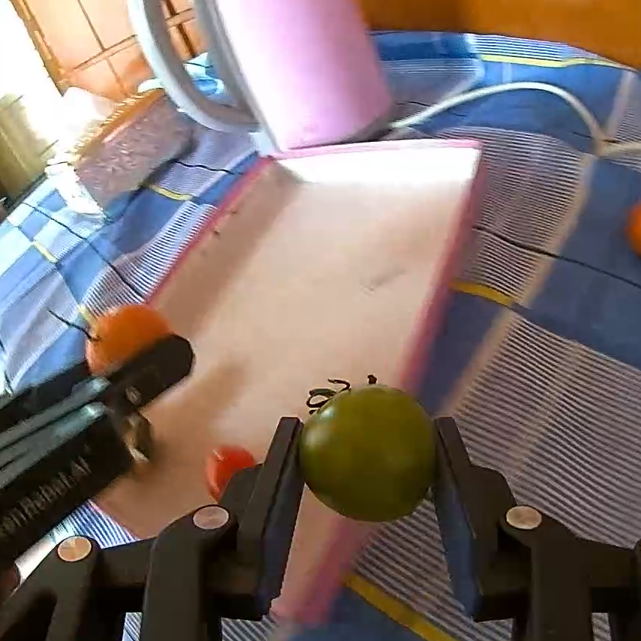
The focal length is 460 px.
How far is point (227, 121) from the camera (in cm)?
34.9
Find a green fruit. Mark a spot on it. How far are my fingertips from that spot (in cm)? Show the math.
Where the fingertips would meet: at (369, 431), depth ~ 12.9 cm
Green fruit: at (368, 444), depth ~ 9.9 cm
Ahead = object depth - fingertip depth = 9.9 - 12.9 = -3.0 cm
Right of the fingertips ~ 0.0 cm
Down from the fingertips ~ -0.6 cm
Total distance = sqrt(ahead**2 + right**2 + down**2) = sqrt((-3.0)**2 + 0.0**2 + (-0.6)**2) = 3.1 cm
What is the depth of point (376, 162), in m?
0.332
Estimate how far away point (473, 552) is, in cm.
7.0
